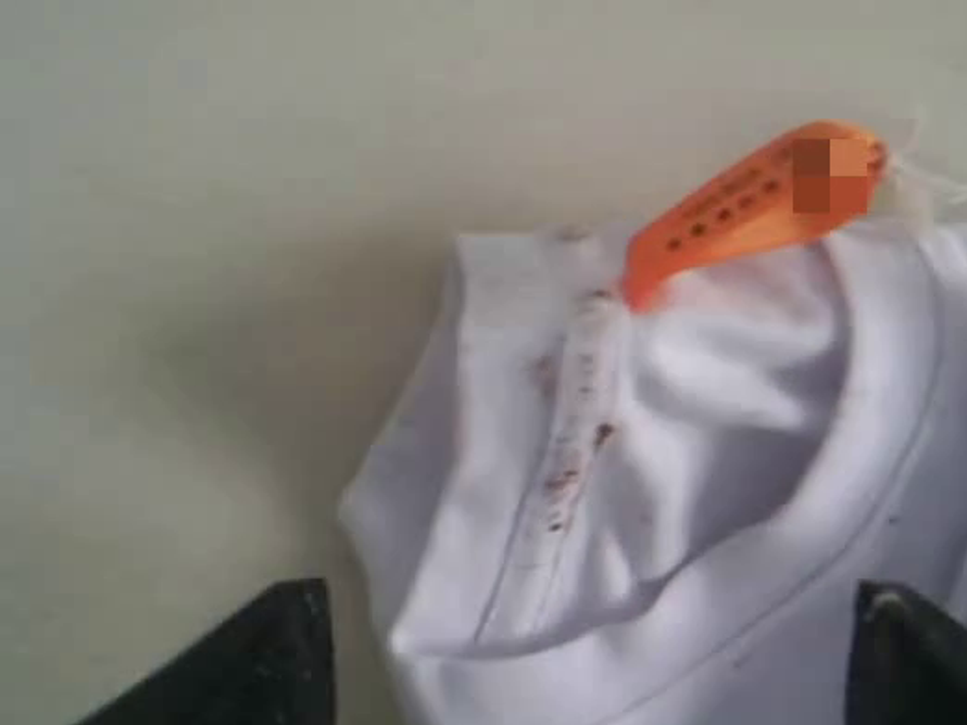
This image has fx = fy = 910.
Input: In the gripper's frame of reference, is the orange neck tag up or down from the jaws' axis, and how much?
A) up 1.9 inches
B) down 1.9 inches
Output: A
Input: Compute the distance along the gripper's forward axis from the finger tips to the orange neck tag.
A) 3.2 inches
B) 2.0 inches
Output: B
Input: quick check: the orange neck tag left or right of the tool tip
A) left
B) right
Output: B
